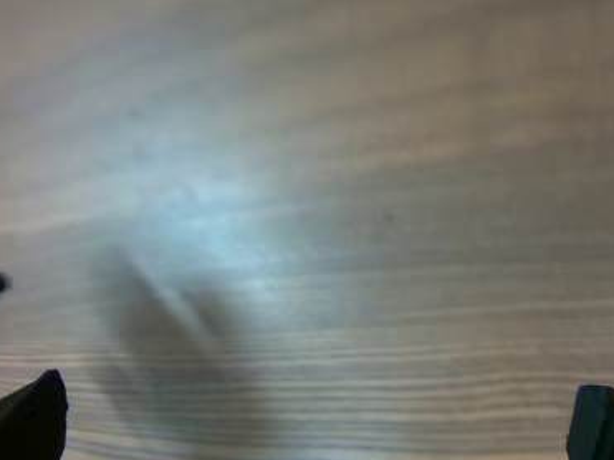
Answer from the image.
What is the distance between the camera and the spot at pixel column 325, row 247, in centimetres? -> around 45.5 cm
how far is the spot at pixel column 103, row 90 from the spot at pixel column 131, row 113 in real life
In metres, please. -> around 0.051 m
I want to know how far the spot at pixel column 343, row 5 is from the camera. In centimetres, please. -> around 46.7 cm
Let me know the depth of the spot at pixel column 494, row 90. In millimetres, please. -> around 408 mm
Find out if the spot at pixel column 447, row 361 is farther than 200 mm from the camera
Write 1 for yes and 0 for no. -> 1
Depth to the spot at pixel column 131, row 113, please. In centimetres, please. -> around 55.7 cm
